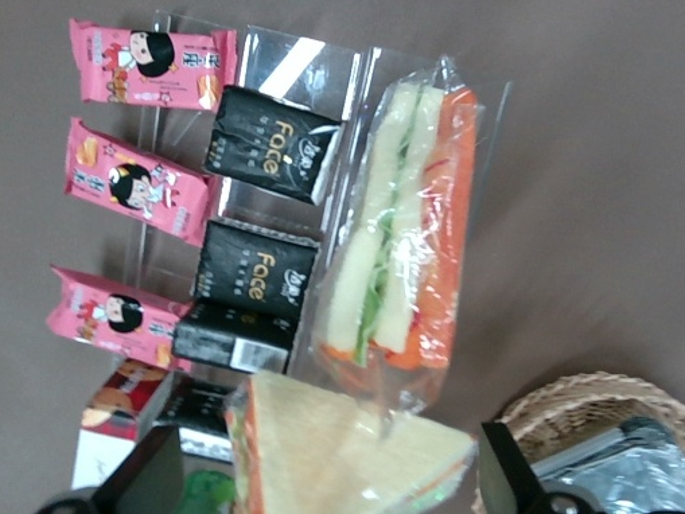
(1) how far away is pixel (92, 304) from the sandwich at (335, 479)
Solution: approx. 25.1 cm
(2) how far away is pixel (662, 283) from pixel (614, 24)
Solution: approx. 22.0 cm
(3) how far away is pixel (676, 349) from pixel (583, 201)
Solution: approx. 16.7 cm
(4) how far away is pixel (15, 432) from pixel (84, 203)
Solution: approx. 25.2 cm
(5) Can you tell me whether pixel (614, 24) or the sandwich at (335, 479) is closer to the camera?
Solution: the sandwich at (335, 479)
(6) Which is closer to the camera if you compare pixel (15, 432) and pixel (662, 283)?
Solution: pixel (662, 283)
